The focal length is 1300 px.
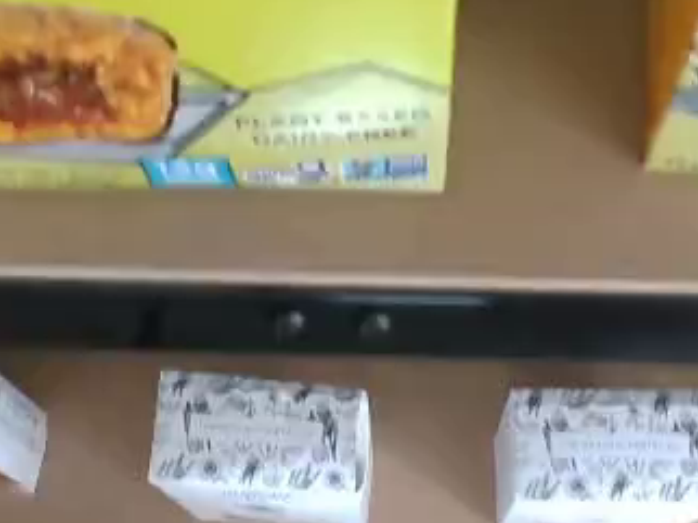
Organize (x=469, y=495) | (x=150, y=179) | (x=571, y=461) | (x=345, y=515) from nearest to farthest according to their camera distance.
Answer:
1. (x=150, y=179)
2. (x=571, y=461)
3. (x=345, y=515)
4. (x=469, y=495)

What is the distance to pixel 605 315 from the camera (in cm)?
30.7

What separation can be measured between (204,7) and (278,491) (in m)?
0.554

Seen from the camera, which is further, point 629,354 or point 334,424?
point 334,424

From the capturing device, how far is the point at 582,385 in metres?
0.946

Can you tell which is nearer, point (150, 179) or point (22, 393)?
point (150, 179)

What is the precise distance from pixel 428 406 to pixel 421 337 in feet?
2.072

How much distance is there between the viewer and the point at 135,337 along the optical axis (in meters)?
0.338

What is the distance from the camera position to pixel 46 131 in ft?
0.879

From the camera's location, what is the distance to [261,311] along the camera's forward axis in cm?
30.9

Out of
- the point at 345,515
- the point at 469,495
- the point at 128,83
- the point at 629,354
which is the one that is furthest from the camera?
the point at 469,495

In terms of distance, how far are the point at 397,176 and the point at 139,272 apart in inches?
2.43

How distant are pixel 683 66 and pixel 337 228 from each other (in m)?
0.083

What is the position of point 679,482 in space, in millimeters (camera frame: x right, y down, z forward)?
(188, 126, 736)

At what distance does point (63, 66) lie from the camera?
24.3 centimetres

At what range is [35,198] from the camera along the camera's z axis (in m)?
0.299

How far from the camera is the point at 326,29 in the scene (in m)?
0.232

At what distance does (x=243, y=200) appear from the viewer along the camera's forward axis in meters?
0.295

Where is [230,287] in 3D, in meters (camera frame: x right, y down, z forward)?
(-0.027, 0.006, 0.297)

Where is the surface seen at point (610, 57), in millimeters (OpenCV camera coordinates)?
(60, -47, 301)

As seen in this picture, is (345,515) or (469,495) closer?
(345,515)

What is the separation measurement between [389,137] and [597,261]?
0.056m
